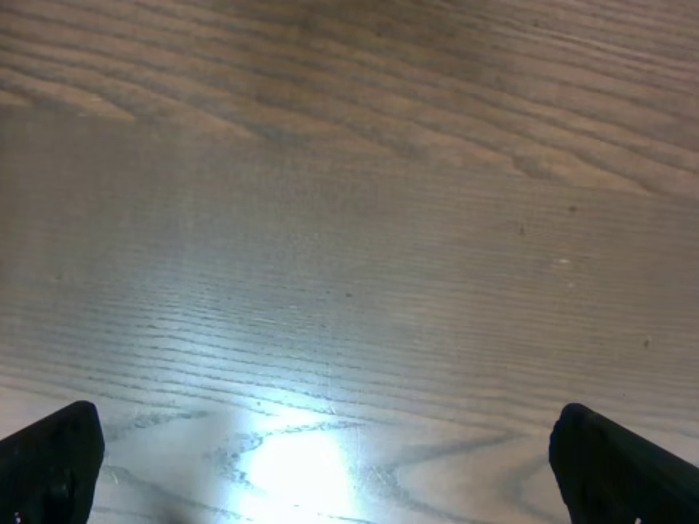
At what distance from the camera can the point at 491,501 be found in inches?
13.85

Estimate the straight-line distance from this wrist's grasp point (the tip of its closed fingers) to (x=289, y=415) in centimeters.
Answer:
23.8

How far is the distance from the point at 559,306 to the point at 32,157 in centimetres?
35.5

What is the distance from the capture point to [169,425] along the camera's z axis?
0.31 metres

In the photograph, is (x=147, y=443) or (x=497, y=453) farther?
(x=497, y=453)

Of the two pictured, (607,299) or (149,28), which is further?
(607,299)

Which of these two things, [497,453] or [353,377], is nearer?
[353,377]

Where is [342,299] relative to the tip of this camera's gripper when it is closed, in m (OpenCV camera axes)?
(0.001, -0.009, 0.218)

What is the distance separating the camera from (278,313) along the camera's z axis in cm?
30.8

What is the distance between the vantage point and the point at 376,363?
1.060ft

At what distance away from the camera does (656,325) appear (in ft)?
1.15

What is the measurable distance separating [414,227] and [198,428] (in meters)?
0.20

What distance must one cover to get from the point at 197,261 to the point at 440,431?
20.5 centimetres

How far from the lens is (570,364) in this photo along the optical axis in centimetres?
34.5

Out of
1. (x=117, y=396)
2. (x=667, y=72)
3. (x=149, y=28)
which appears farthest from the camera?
(x=667, y=72)

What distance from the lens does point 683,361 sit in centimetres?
35.9

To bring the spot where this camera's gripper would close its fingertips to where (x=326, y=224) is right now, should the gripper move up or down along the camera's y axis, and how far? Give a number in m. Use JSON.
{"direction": "up", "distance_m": 0.058}

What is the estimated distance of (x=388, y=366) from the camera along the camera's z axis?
32.4 centimetres

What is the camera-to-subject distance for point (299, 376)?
1.037 feet

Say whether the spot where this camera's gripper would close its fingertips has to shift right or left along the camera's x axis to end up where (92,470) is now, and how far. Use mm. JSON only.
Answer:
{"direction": "left", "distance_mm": 45}

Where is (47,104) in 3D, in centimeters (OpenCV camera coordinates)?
(-17.9, -9.4, 26.9)

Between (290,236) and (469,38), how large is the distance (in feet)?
0.55

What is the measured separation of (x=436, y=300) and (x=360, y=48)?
6.65 inches

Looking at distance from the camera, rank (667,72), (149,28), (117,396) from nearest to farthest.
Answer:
(149,28), (117,396), (667,72)

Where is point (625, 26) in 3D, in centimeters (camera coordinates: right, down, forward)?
(18.0, -15.4, 31.6)

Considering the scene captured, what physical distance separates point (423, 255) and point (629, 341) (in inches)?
6.63

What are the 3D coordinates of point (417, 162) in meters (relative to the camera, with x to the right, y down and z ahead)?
(0.043, -0.064, 0.308)
